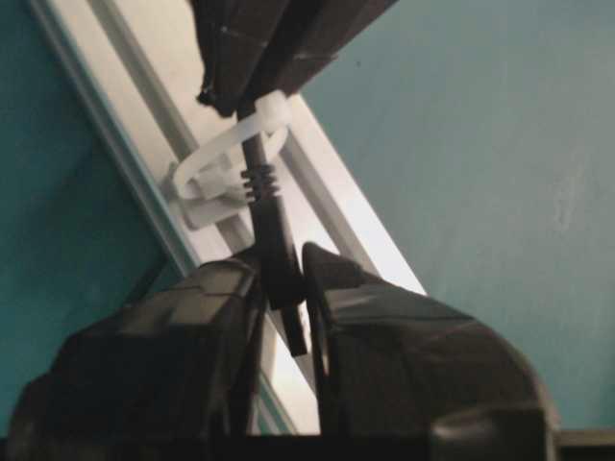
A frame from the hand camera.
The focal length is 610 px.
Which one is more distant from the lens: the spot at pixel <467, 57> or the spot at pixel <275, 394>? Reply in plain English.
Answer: Looks like the spot at pixel <467, 57>.
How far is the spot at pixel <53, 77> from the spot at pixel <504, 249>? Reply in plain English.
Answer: Just about 7 inches.
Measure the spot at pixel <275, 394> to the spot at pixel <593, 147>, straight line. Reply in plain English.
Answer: It comes to 7 inches.
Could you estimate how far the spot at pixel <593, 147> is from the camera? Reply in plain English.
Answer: Roughly 10 inches from the viewpoint.
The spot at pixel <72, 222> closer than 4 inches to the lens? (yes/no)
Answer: no
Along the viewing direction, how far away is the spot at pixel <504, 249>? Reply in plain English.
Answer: Maybe 9 inches.
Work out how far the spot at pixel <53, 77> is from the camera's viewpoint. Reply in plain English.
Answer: Depth: 8 inches.
